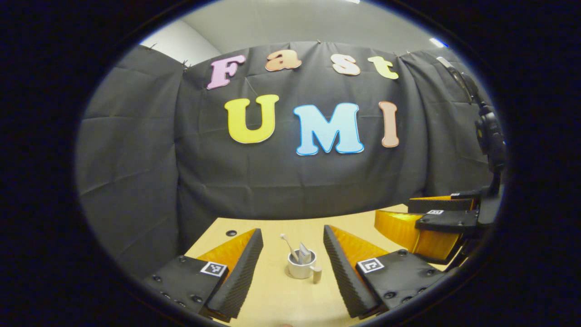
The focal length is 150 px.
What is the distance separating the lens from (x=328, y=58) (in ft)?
2.275

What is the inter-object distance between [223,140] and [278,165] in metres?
0.372

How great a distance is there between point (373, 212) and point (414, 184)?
1.394 feet

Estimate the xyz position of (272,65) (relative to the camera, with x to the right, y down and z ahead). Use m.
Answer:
(-0.118, -0.734, 0.715)

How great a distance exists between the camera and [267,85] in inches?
28.95

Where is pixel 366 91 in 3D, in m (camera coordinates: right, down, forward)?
(0.481, -0.539, 0.720)

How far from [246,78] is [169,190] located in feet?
3.244

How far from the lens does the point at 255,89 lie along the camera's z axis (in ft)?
2.446

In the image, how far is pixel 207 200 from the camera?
813 mm

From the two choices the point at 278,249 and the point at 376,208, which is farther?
the point at 376,208

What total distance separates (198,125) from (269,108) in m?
0.496

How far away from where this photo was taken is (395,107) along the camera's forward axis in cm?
71.7

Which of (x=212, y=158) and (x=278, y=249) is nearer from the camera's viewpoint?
(x=278, y=249)

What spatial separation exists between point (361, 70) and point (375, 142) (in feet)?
1.932

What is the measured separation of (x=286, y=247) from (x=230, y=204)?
466 mm

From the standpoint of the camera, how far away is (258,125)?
77.5 cm

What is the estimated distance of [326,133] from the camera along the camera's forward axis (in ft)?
2.487

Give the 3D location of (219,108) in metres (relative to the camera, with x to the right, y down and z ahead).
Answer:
(-0.451, -0.416, 0.777)

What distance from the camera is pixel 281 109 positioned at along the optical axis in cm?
76.5

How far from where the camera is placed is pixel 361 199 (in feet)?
2.612

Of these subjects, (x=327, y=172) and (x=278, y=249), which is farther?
(x=327, y=172)
